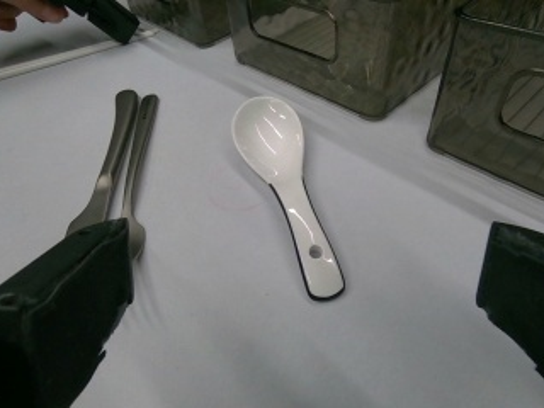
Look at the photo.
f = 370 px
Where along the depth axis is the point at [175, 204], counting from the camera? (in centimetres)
It's roughly 21.2 centimetres from the lens.
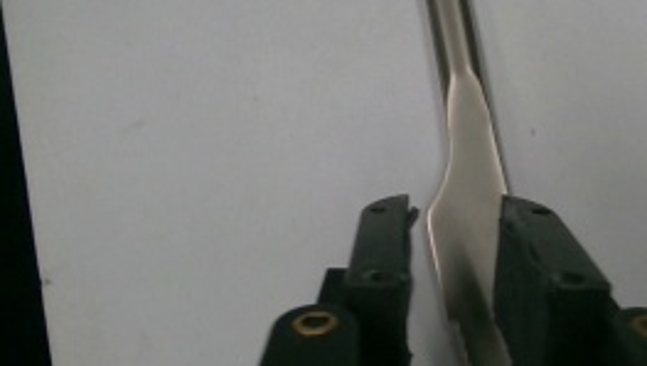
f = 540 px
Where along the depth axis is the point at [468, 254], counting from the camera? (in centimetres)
It's roughly 10.7 centimetres from the lens.
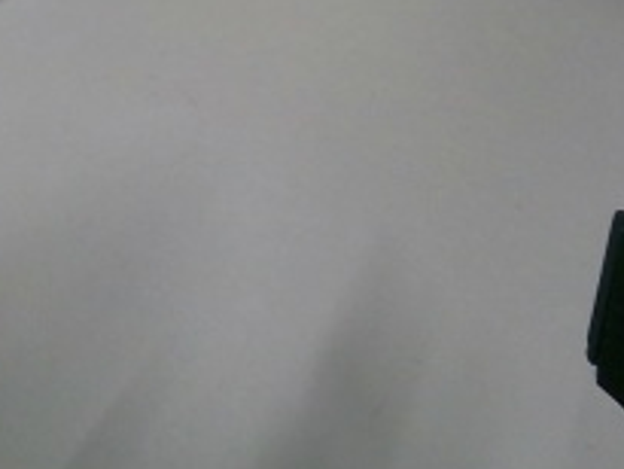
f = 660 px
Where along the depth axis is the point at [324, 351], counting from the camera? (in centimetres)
It's roughly 15.7 centimetres from the lens.
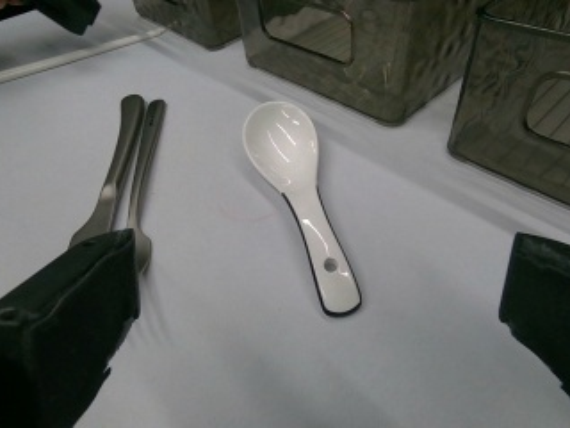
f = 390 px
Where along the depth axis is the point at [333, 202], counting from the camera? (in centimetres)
It's roughly 20.6 centimetres from the lens.
